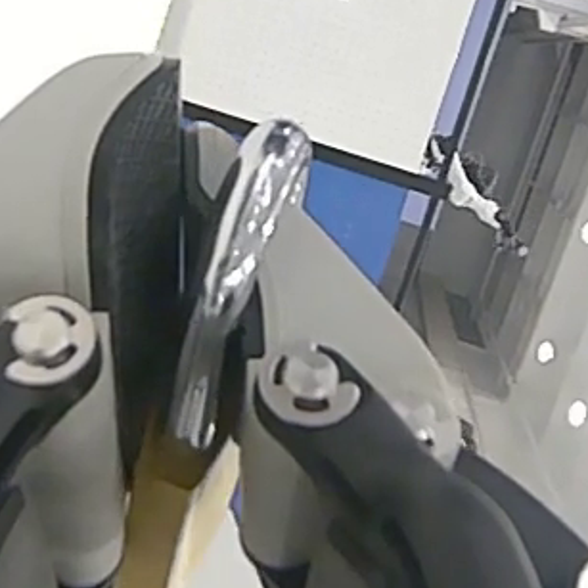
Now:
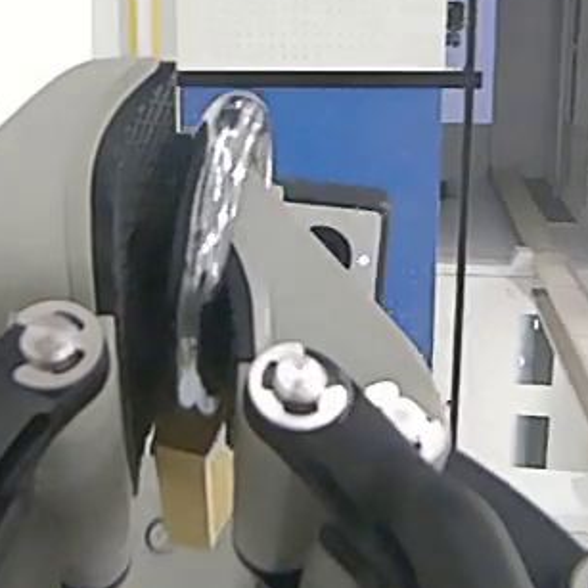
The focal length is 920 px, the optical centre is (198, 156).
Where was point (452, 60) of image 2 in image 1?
[429, 165]
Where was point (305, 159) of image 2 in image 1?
hidden
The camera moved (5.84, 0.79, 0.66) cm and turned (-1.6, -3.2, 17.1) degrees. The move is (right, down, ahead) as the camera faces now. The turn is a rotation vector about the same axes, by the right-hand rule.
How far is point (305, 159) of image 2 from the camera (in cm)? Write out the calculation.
In image 1: hidden, so can't triangulate
Depth by eye ≈ 331.4 cm
